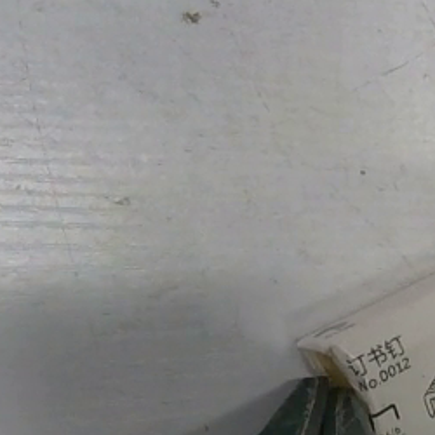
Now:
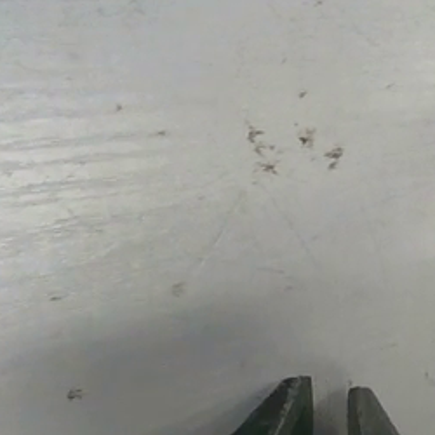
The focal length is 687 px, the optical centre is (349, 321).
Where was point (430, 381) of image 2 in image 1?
out of view
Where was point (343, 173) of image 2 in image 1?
out of view
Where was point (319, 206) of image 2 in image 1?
out of view
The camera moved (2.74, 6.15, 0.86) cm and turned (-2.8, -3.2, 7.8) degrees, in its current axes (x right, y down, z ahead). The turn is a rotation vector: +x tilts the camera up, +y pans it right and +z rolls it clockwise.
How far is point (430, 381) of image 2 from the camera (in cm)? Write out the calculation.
Same point in image 1: out of view, so can't triangulate
Depth by eye ≈ 16.6 cm
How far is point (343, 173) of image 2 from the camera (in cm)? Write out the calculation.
Same point in image 1: out of view, so can't triangulate
Depth by eye ≈ 15.6 cm
